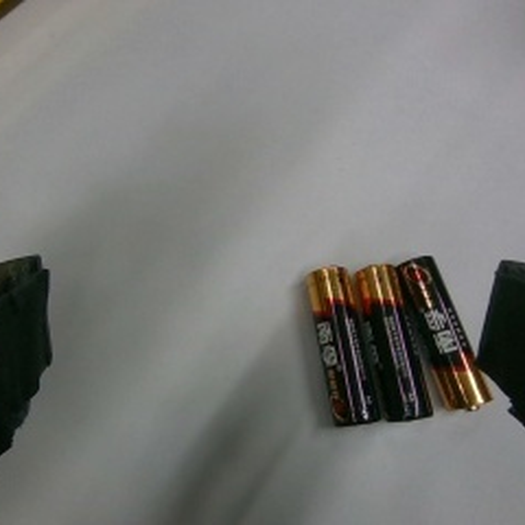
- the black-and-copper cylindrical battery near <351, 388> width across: 1.3 cm.
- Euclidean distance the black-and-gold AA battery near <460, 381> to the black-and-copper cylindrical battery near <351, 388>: 3.4 cm.
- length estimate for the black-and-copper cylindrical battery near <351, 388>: 4.8 cm.
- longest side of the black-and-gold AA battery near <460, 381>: 4.9 cm.
